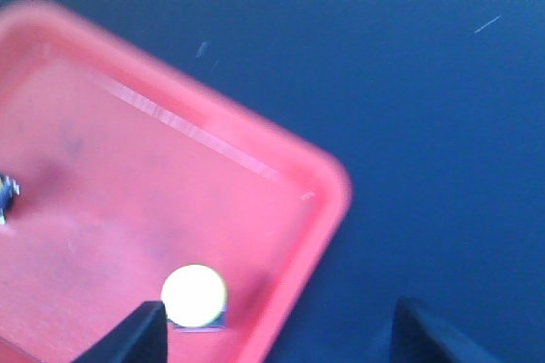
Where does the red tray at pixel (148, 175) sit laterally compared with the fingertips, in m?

left 0.105 metres

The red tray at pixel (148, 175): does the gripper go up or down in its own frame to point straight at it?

down

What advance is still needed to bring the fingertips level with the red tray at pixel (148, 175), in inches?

roughly 11.1 inches

